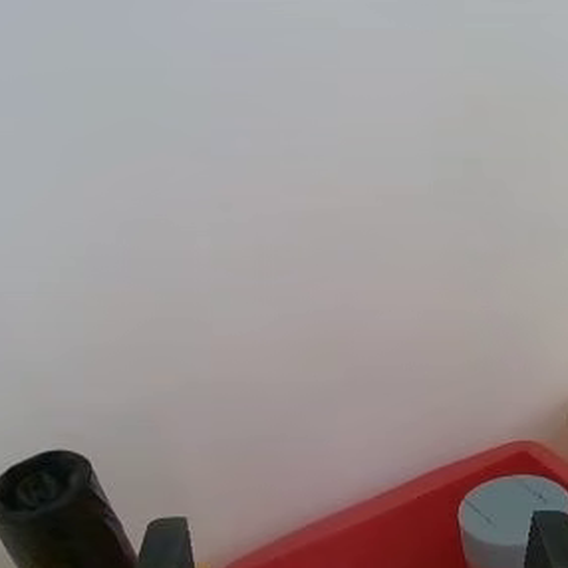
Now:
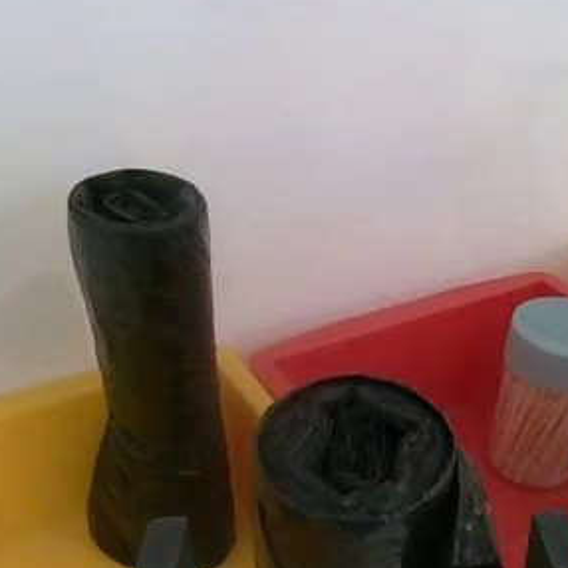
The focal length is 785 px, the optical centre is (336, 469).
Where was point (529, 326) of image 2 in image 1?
[473, 513]
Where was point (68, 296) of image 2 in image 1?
hidden
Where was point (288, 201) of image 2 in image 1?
[224, 435]
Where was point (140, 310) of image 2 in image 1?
out of view
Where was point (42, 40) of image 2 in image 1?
out of view
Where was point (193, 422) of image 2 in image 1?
out of view
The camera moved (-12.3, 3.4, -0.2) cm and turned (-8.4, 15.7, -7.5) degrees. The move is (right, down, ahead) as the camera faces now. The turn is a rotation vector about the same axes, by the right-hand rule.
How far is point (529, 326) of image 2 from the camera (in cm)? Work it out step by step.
In image 1: (473, 513)
Lens distortion: small
Without the rotation = (473, 513) rotated by (8.4, -15.7, 7.5) degrees = (257, 401)
Parallax in x = 257 - 529 = -272 px
Pixels from centre = 257 - 336 = -79 px
Depth = (focal length * move right - pixels from centre * move ahead) / parallax = (785 * (-12.3) - (-79) * (-0.2)) / (-272) = (-9655.5 - 15.8) / (-272) = -9671.3 / (-272) = 35.6 cm
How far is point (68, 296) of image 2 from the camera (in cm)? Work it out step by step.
In image 1: hidden, so can't triangulate
Estimated depth ~ 31.5 cm
